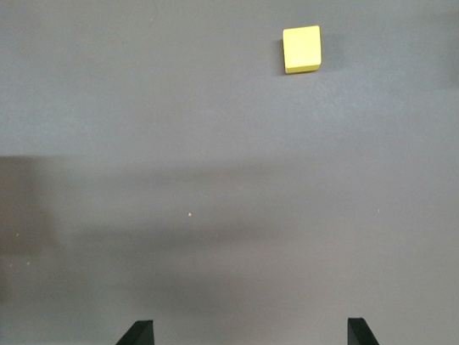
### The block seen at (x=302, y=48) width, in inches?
Approximately 2.0 inches.

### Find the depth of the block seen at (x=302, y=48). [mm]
Approximately 441 millimeters.

